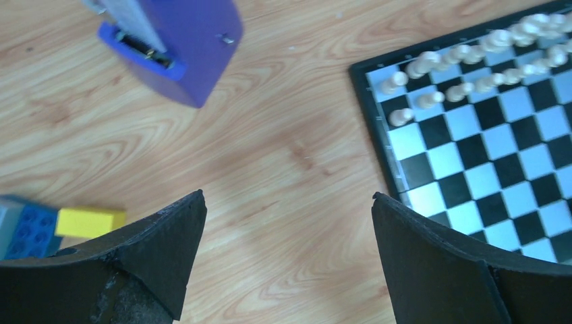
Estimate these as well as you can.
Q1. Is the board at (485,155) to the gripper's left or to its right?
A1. right

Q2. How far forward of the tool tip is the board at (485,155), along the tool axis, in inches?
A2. 4.7 inches

